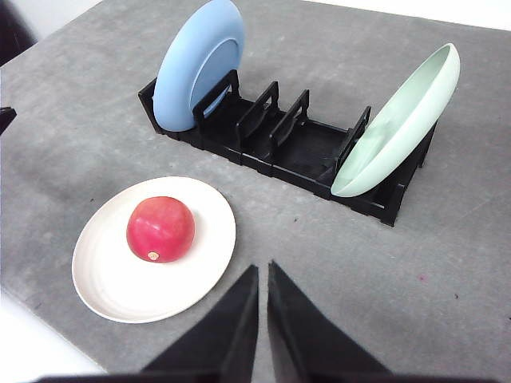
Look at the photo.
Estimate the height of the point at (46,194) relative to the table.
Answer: 0.0 cm.
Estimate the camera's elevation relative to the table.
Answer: 39.8 cm.
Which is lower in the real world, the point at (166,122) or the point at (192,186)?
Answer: The point at (192,186).
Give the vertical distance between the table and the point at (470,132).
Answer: 0.0 cm.
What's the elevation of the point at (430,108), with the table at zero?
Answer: 16.5 cm.
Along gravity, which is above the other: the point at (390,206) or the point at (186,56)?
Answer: The point at (186,56).
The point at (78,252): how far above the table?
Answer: 2.5 cm.
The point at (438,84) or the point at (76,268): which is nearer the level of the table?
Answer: The point at (76,268).
